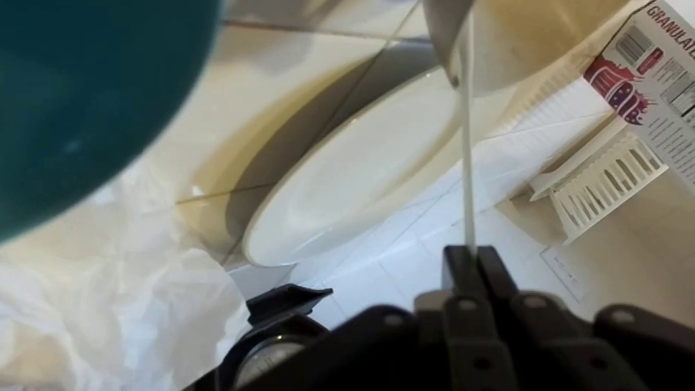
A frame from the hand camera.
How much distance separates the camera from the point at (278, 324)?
approx. 53.1 centimetres

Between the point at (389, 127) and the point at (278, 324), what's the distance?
approx. 27.9 centimetres

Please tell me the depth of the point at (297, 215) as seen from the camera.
approx. 34.3 centimetres

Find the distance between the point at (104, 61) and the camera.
approx. 9.9 centimetres

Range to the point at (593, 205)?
approx. 103.9 centimetres

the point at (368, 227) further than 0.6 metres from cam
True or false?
false

